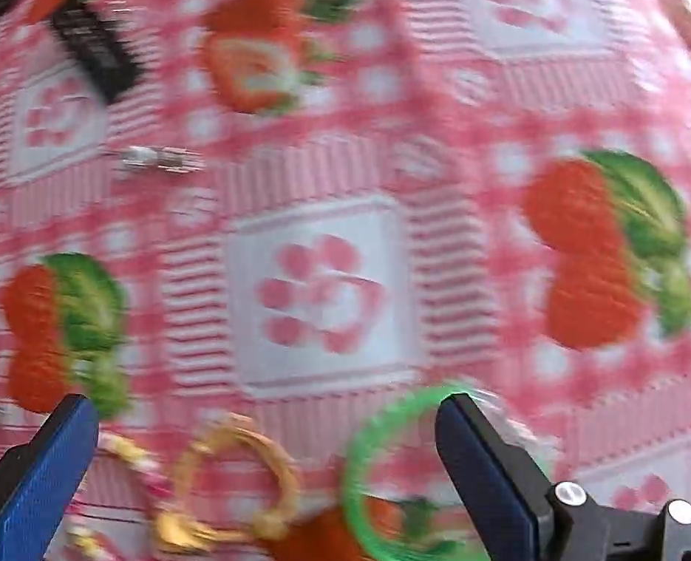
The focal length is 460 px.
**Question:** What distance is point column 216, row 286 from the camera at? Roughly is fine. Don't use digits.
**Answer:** One hundred seventy-eight millimetres

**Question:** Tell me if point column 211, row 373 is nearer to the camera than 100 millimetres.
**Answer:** Nope

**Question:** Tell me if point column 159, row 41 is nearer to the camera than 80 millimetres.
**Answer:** Nope

